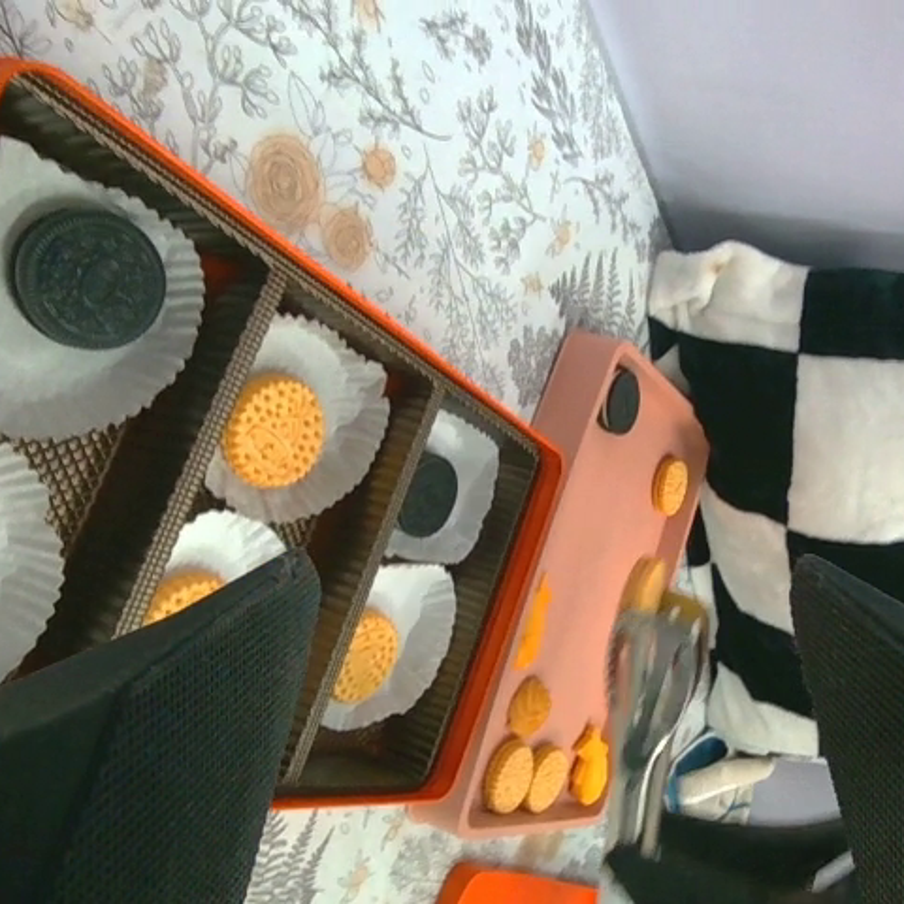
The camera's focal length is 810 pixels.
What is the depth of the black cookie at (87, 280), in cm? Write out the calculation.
Actual size ≈ 4.5 cm
Endpoints: (87, 209), (87, 349)
Apparent size = 349 - 209 = 140 px
Depth = focal length · actual size / apparent size = 810 · 4.5 / 140 = 26.0 cm
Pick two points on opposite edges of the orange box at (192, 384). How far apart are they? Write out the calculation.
Actual size ≈ 16.7 cm
Endpoints: (35, 665), (277, 233)
Apparent size = √((277 - 35)² + (665 - 233)²) = 495 px
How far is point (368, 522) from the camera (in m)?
0.366
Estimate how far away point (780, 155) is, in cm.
57.2
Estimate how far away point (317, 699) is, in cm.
35.1
